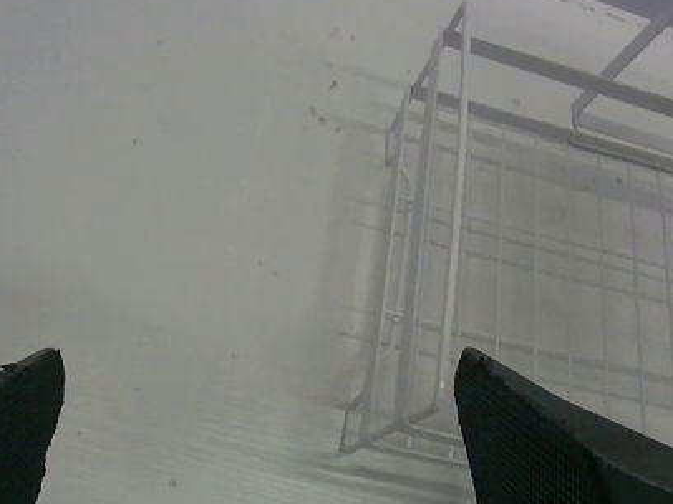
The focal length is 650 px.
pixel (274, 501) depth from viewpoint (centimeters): 38
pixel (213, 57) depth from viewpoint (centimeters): 50
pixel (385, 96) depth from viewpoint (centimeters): 53
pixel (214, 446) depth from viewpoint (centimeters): 38
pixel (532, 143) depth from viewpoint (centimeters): 56
